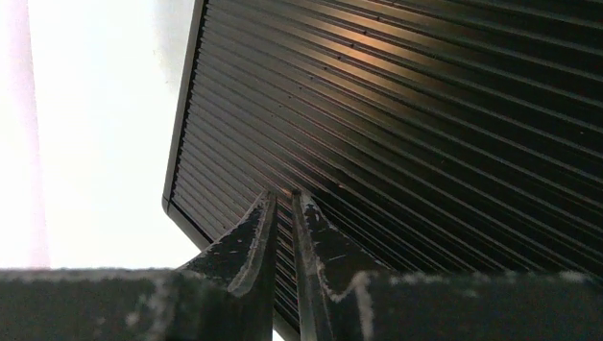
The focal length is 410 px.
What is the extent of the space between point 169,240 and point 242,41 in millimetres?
239

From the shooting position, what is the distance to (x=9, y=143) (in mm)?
639

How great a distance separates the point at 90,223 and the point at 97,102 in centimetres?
15.1

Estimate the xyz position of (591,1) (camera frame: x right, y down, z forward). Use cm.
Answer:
(6.1, -3.6, 8.7)

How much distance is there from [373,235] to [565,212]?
54mm

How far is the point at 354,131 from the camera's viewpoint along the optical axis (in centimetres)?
13.4

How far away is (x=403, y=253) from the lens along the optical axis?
0.127 meters

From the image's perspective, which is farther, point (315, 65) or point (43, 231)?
point (43, 231)

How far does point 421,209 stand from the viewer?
0.121 metres

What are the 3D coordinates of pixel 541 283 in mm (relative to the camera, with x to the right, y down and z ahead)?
(20, 9, 35)

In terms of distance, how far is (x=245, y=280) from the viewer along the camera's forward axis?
7.2 centimetres

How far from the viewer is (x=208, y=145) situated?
7.61 inches

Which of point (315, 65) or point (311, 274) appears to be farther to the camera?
point (315, 65)

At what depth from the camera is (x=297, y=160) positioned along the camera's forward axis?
0.153 metres

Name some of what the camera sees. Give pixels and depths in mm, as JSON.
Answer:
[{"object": "ribbed lid", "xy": [471, 83], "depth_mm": 106}]

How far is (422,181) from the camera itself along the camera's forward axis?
0.390 feet

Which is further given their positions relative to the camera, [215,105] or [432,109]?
[215,105]

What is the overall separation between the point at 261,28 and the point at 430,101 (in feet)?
0.250
